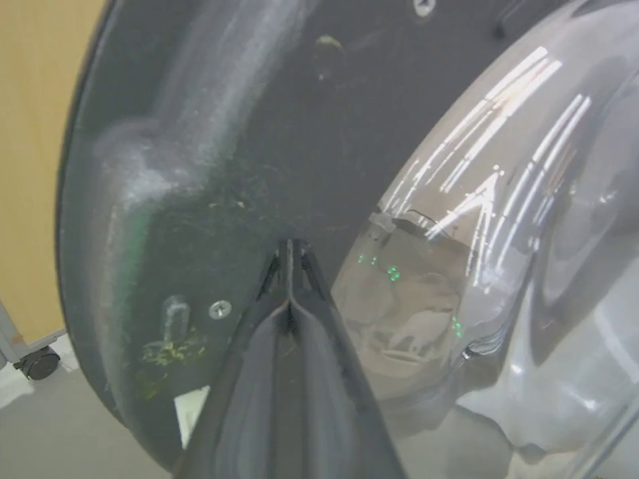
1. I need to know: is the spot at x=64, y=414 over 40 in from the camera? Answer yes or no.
No.
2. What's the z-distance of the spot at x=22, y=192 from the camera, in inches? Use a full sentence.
The depth of the spot at x=22, y=192 is 20.6 in.
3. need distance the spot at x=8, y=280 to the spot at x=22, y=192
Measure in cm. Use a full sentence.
Going straight from the spot at x=8, y=280 to the spot at x=22, y=192 covers 17.2 cm.
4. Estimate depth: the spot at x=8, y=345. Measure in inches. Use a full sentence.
From where the picture was taken, the spot at x=8, y=345 is about 23.1 in away.
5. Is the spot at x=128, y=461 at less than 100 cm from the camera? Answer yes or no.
Yes.
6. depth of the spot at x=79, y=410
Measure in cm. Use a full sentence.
Measured from the camera, the spot at x=79, y=410 is 57.5 cm away.
